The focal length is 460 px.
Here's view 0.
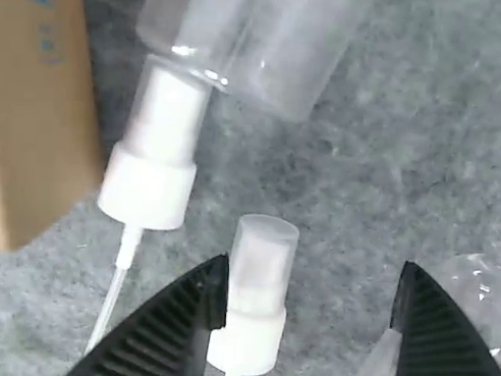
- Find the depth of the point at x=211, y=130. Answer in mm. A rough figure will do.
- Roughly 132 millimeters
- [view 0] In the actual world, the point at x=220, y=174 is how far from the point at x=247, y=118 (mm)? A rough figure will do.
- Roughly 18 millimeters
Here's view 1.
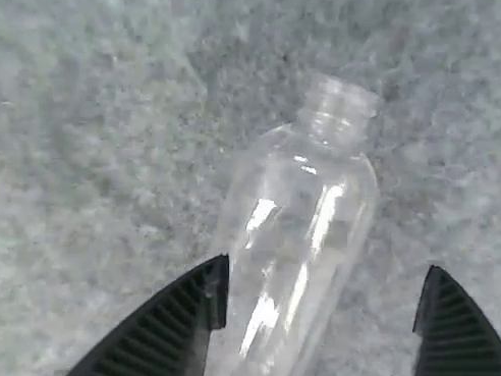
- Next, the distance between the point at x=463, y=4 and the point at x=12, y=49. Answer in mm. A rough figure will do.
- Roughly 131 millimeters
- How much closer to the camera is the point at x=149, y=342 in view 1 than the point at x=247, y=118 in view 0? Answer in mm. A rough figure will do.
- 33 millimeters
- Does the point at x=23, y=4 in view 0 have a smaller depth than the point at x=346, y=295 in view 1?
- Yes
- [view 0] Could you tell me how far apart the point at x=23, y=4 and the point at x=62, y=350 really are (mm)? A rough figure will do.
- Roughly 112 millimeters
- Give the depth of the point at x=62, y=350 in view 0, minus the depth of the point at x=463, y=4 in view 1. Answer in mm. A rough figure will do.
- 26 millimeters
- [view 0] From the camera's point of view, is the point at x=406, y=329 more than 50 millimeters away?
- Yes
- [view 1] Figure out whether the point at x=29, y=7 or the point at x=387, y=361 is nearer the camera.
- The point at x=29, y=7
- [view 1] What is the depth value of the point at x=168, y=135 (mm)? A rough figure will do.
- Roughly 148 millimeters
